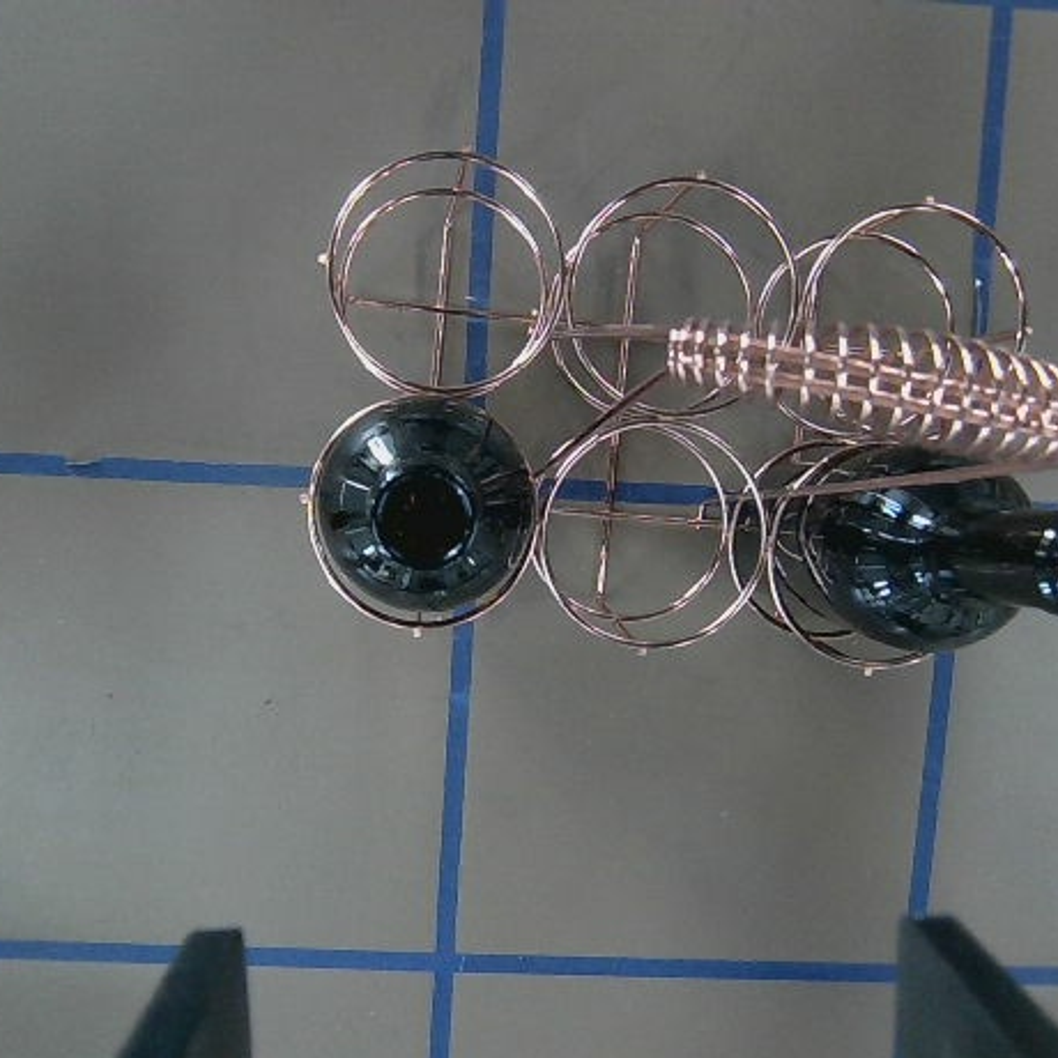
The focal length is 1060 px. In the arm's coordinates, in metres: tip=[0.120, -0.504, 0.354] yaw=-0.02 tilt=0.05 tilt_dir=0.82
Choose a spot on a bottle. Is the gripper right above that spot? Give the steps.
Bottle: at (923, 569)
Spot straight below the gripper: (489, 631)
Gap right in the image: about 0.133 m
Gap up in the image: about 0.041 m
Image right, in the arm's axes = (cos(yaw), sin(yaw)) = (cos(-0.02), sin(-0.02)) = (1.000, -0.020)
Image up, in the arm's axes = (-sin(yaw), cos(yaw)) = (0.020, 1.000)
Move = gap right * image right + gap up * image up = 0.133 * (1.000, -0.020) + 0.041 * (0.020, 1.000) = (0.134, 0.038) m
Goal = tip + move = (0.120, -0.504) + (0.134, 0.038) = (0.254, -0.466) m
Distance to move = sqrt(0.134^2 + 0.038^2) = 0.139 m
Lined up (within 0.02 m)? 0.139 >= 0.02, so no
